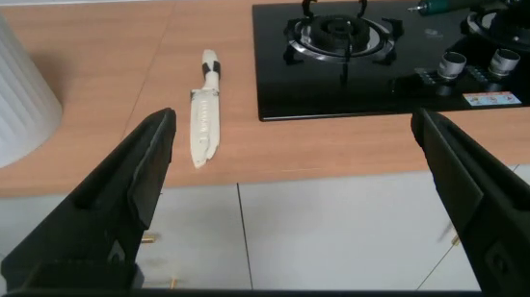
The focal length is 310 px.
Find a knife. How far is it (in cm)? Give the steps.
Pixel: (203, 96)
Edge pixels: (191, 108), (218, 109)
Apparent span = sqrt((218 - 191)**2 + (109 - 108)**2) = 27 px
Actual span ~ 3.7 cm
Distance = focal length * actual span / apparent span = 310 * 3.7 / 27 = 42.5 cm
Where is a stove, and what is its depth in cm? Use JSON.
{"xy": [357, 58], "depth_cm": 51.5}
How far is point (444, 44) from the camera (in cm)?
54.7
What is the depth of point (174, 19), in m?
0.62
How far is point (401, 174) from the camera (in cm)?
41.2
